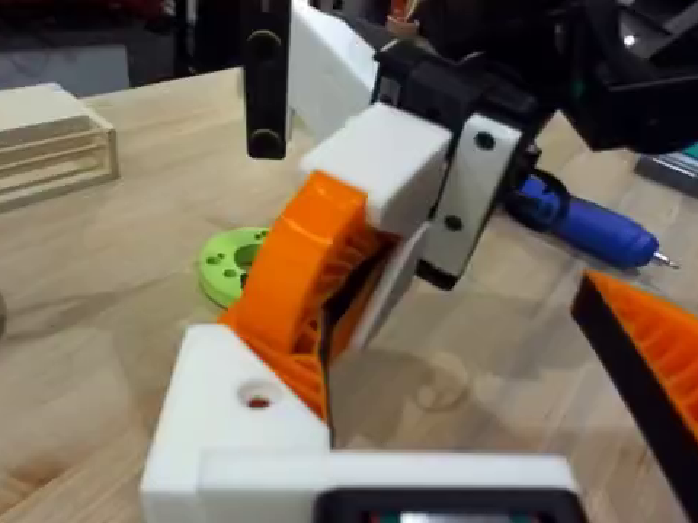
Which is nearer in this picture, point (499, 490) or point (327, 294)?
point (499, 490)

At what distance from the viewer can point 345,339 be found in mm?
201

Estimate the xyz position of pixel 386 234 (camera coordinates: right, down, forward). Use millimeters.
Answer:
(13, -9, 186)

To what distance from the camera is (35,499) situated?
0.259 metres

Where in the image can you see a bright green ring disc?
[231,262]

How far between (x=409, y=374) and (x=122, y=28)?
360.5 cm

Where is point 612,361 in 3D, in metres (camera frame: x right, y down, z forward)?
(0.075, 0.028, 0.153)

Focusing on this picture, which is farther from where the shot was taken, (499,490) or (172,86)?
(172,86)

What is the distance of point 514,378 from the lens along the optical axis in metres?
0.393

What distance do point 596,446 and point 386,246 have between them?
259 mm

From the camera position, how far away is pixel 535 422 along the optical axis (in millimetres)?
365

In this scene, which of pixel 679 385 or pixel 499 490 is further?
pixel 679 385

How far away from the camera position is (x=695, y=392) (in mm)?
125

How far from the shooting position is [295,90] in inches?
11.61

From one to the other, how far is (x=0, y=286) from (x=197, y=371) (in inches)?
12.63

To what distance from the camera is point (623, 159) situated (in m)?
0.783

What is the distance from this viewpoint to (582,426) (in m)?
0.370

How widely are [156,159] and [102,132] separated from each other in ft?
0.256
